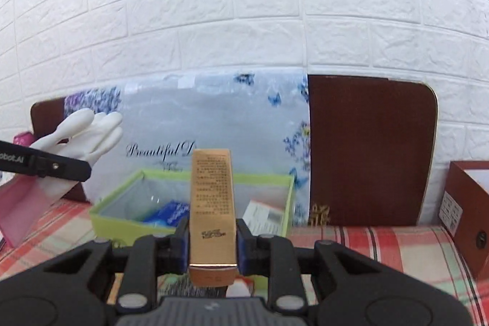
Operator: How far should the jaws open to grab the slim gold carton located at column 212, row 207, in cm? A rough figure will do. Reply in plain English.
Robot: The slim gold carton located at column 212, row 207 measures 2 cm across.
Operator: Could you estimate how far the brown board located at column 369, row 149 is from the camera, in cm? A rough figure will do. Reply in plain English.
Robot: The distance from the camera to the brown board located at column 369, row 149 is 35 cm.
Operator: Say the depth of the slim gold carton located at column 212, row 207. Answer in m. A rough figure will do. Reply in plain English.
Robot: The slim gold carton located at column 212, row 207 is at a depth of 0.13 m.
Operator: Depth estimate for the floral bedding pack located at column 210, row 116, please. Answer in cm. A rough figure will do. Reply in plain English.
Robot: Measured from the camera, the floral bedding pack located at column 210, row 116 is 41 cm away.
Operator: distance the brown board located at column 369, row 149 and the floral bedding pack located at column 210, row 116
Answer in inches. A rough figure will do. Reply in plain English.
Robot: The segment joining the brown board located at column 369, row 149 and the floral bedding pack located at column 210, row 116 has a length of 10 in.
